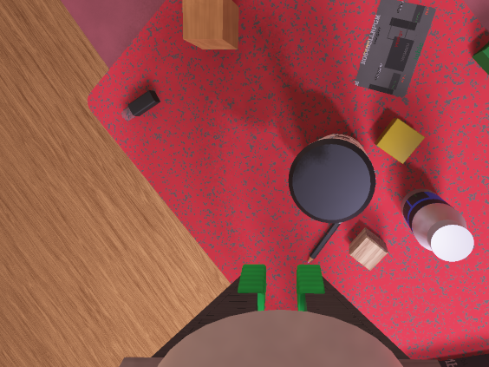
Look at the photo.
Input: To get my fingers lined up with the bottle, which way and how far do I move sideways? Use a full sentence.
Output: The lateral move that lines the hand up with the bottle is 0.123m right.
Input: Left or right of the claw is the block at x=399, y=140? Use a full sentence.
Output: In the photo, the block at x=399, y=140 is found to the right of the gripper.
Input: Which is nearer the fingertip pads, the card or the can? Use a full sentence.
Output: Between the can and the card, the end-of-arm tool is nearest to the can.
